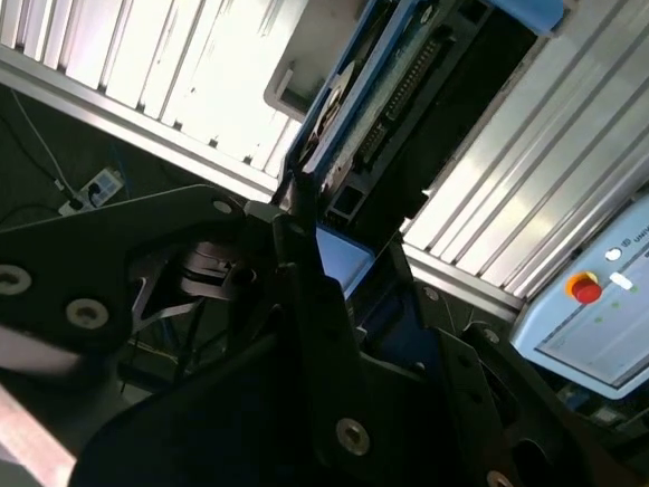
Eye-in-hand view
1. What's the camera's distance to the surface at (x=248, y=144) (cm)? Roughly is fine.
47 cm
2. Checking: how far is the surface at (x=323, y=9) from my camera right now (cm)? Roughly is fine.
40 cm
3. Find which of the surface at (x=197, y=410) and the surface at (x=545, y=194) lies farther from the camera.
the surface at (x=545, y=194)
4. Tell me the distance between the surface at (x=180, y=122) and the surface at (x=197, y=410). Give it in cm. Roughly is fine.
44 cm
5. How far from the camera would you say the surface at (x=180, y=122) is (cm)? Roughly is fine.
46 cm
6. Please determine how far apart the surface at (x=545, y=194) and the surface at (x=219, y=323) are. Give it in cm. Roughly is fine.
127 cm
7. How far into the scene is the surface at (x=193, y=102), counting from the camera (cm)? Roughly is fine.
44 cm
8. What depth does the camera see the surface at (x=219, y=323) at (cm)? Roughly is fine.
157 cm
